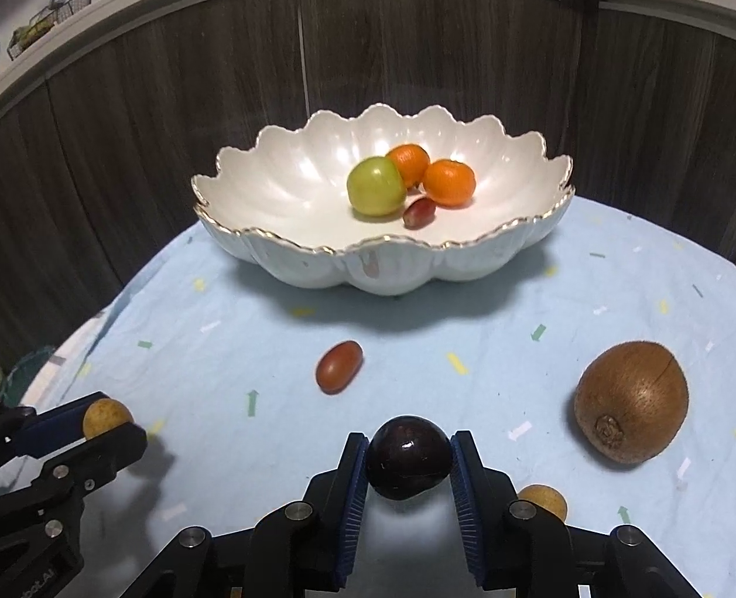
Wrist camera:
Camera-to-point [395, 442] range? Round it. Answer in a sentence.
Point [395, 442] sits about 0.10 m away.
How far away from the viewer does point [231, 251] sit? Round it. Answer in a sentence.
I'd estimate 0.22 m.
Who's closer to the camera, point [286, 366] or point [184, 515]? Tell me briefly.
Closer: point [184, 515]
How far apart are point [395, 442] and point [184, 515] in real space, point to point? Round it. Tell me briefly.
Around 0.11 m.
